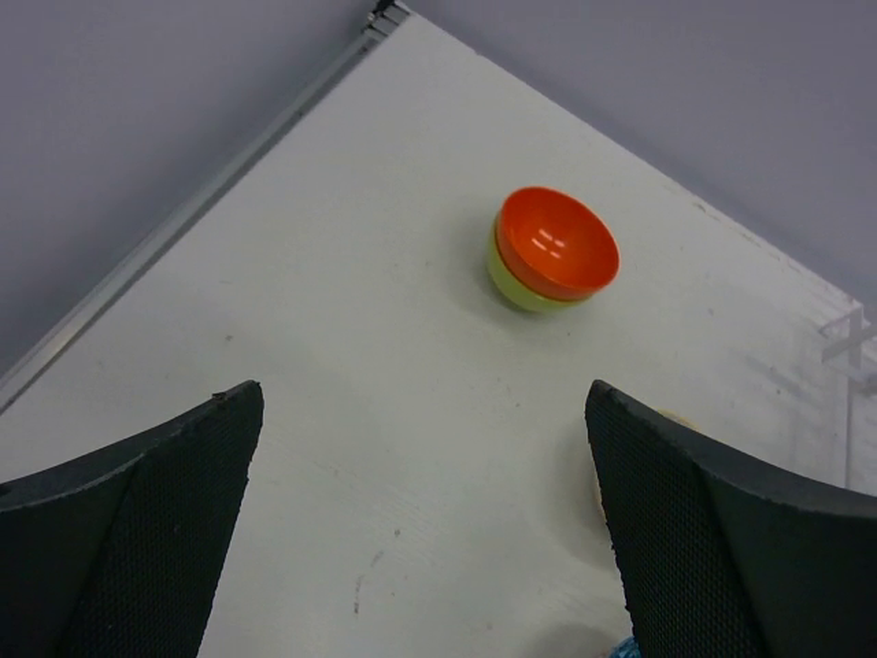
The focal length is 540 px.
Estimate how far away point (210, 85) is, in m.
0.437
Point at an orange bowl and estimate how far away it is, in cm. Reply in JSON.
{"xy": [558, 247], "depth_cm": 48.7}
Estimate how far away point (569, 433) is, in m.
0.461
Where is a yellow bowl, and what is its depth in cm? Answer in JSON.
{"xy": [528, 300], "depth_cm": 45.3}
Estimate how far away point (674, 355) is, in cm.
53.8
